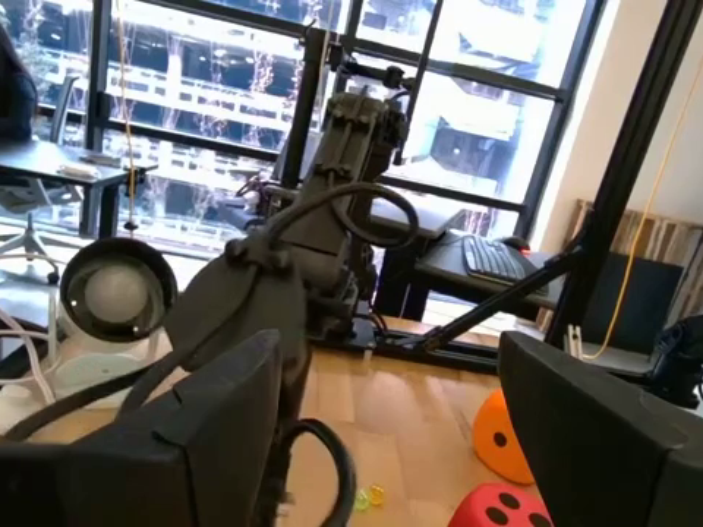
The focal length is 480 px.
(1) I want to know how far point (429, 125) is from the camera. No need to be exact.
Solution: 122 in
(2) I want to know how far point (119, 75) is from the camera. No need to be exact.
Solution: 110 in
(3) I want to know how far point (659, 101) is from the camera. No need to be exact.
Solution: 27 in
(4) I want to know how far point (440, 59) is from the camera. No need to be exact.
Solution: 118 in
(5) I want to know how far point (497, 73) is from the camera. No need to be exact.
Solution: 120 in
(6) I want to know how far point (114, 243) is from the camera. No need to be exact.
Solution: 20 in
